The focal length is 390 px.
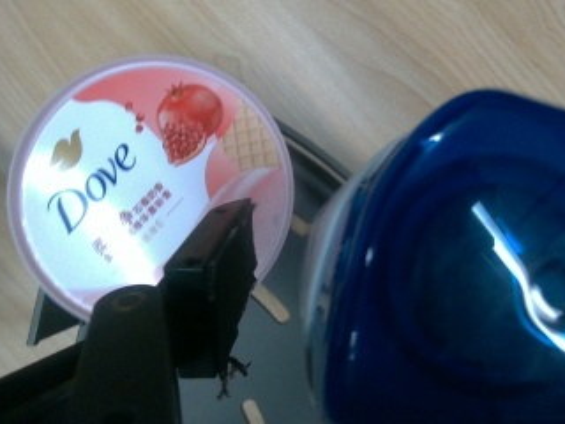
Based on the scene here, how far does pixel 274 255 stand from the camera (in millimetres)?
134

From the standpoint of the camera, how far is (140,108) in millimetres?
138

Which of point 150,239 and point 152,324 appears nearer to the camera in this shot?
point 152,324

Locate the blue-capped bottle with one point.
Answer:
(482, 265)

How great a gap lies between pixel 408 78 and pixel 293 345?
15.9cm

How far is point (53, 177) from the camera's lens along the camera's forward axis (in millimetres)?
137

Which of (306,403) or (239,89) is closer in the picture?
(239,89)

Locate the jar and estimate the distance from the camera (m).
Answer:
(150, 181), 0.136 m

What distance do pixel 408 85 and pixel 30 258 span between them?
19.1 centimetres

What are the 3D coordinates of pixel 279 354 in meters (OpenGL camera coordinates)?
(-0.001, -0.074, -0.201)

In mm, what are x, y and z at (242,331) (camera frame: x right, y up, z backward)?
(-20, -62, -202)

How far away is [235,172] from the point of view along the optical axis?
13.6cm

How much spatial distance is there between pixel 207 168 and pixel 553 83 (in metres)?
0.204

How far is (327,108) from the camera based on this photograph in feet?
0.687

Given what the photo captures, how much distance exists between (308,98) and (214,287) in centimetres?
15.7

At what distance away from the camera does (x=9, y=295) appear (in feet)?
0.681

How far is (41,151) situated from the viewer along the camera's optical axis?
0.138 m

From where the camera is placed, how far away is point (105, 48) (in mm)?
214

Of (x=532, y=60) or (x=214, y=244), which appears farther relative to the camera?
(x=532, y=60)
